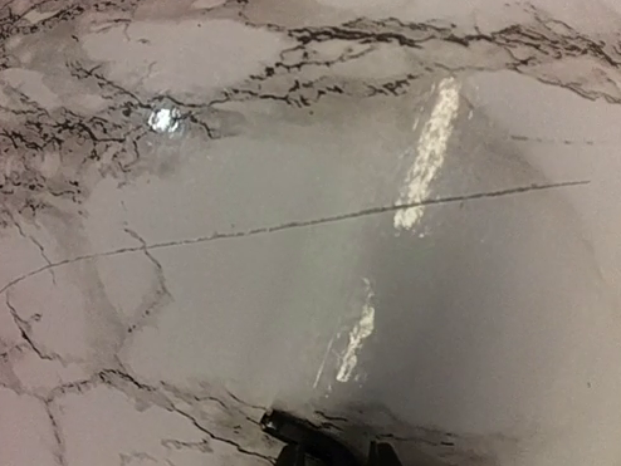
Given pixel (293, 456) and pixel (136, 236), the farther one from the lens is pixel (136, 236).
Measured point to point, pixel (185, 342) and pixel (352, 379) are 0.044 m apart.
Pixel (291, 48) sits 0.107 m from the camera.
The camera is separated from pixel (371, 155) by 0.100 m.
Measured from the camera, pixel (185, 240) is 0.109 m away.
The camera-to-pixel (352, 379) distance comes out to 0.097 m.
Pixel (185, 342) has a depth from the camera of 0.107 m.
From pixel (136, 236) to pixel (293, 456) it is 0.070 m.
